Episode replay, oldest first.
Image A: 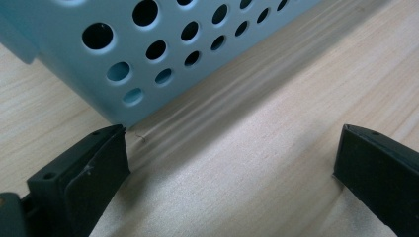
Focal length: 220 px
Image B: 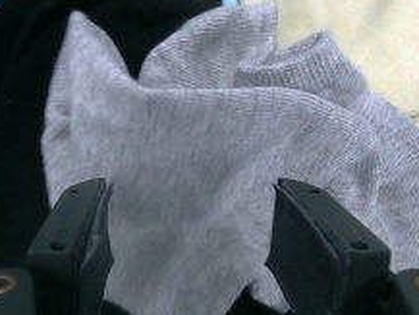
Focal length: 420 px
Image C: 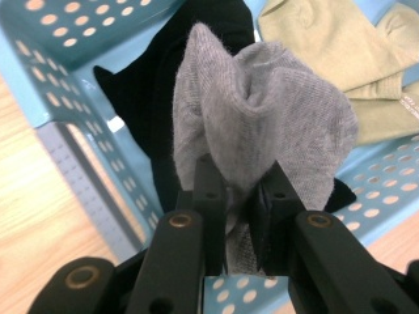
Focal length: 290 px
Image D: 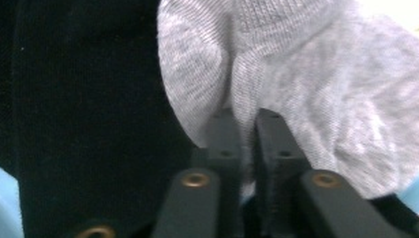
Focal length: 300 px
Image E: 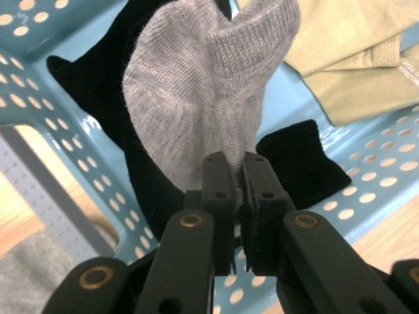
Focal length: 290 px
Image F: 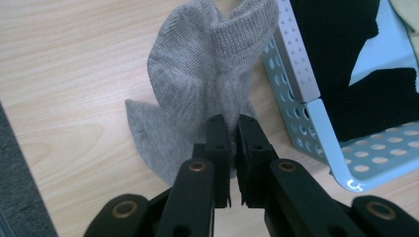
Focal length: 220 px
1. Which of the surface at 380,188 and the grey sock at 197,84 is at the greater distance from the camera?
The surface at 380,188 is deeper.
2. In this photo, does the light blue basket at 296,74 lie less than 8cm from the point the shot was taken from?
No.
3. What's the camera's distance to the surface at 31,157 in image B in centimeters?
I'd estimate 13.3cm.
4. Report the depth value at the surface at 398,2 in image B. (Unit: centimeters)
18.1cm from the camera.
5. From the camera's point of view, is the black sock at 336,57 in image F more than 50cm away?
No.
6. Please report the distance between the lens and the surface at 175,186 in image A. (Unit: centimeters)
The camera is 9.3cm from the surface at 175,186 in image A.
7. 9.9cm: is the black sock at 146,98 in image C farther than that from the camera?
Yes.
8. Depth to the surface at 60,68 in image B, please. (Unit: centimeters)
13.4cm.
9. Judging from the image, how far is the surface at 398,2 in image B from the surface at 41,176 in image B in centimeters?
Best guess: 15.3cm.
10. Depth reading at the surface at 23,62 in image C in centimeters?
I'd say 13.6cm.
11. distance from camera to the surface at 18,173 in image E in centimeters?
Estimated at 12.0cm.
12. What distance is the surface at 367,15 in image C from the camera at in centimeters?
It's 24.1cm away.
